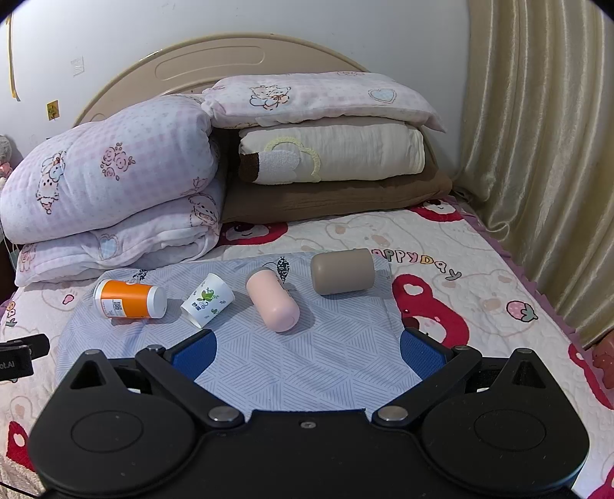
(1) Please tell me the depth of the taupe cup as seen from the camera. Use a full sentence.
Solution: The taupe cup has a depth from the camera of 48.0 cm.
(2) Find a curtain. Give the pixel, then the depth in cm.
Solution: (537, 152), 68.1 cm
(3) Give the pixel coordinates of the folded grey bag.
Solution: I don't see a folded grey bag.
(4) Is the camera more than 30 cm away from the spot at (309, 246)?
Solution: yes
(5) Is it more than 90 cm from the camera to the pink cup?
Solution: no
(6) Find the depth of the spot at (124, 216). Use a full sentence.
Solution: In this image, the depth of the spot at (124, 216) is roughly 53.6 cm.
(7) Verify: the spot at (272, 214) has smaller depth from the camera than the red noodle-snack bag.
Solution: I can't answer that: there isn't a red noodle-snack bag in the photo.
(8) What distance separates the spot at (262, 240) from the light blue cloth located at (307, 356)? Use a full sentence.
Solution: The distance separating the spot at (262, 240) and the light blue cloth located at (307, 356) is roughly 34.9 cm.
